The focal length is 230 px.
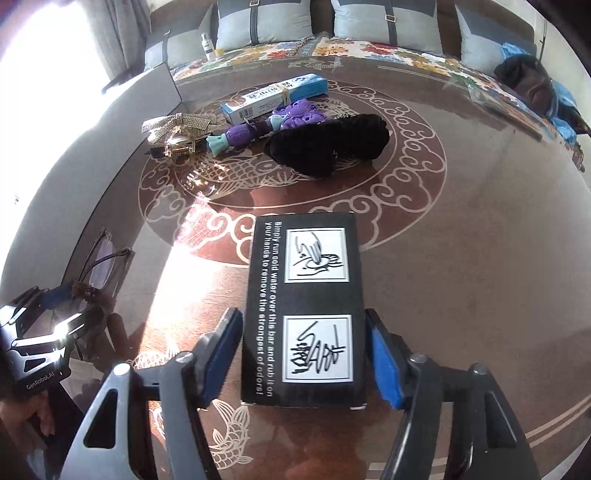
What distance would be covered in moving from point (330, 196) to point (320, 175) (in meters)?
0.019

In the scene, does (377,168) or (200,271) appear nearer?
(200,271)

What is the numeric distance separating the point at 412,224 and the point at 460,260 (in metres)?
0.046

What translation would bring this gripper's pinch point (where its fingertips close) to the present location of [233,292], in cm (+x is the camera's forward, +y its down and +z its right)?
(1.7, -1.1, -4.5)

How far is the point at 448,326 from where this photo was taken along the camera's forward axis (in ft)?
0.386

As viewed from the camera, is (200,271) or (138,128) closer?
(200,271)

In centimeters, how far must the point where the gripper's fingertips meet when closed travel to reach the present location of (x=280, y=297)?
3.3

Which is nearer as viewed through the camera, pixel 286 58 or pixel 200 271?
pixel 200 271

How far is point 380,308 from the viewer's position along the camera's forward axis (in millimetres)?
130

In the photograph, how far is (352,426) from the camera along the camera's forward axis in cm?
10.0

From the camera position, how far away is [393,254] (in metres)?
0.145

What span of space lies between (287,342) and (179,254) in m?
0.122

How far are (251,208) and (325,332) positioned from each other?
0.119 metres

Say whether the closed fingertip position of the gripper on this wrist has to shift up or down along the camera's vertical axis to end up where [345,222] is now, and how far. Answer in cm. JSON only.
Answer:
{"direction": "up", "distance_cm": 5.3}

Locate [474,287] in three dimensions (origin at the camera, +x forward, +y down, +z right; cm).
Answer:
(12.5, 2.4, 12.5)

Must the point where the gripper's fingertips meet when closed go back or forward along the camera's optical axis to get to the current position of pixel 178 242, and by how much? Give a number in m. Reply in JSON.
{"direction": "forward", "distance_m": 0.041}

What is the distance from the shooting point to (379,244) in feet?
0.489

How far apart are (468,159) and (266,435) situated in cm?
30.5

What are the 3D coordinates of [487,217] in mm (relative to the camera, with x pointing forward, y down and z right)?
(149, -32, 166)

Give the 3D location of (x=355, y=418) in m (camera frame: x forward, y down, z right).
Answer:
(0.102, 0.094, 0.032)

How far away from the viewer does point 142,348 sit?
0.132 meters

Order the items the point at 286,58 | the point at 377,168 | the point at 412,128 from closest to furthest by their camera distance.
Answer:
1. the point at 377,168
2. the point at 412,128
3. the point at 286,58

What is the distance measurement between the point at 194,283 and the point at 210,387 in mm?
98

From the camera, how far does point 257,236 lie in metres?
0.119

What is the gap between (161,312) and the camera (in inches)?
5.66

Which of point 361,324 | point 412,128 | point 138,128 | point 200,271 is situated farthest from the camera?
point 138,128

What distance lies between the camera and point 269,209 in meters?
0.173
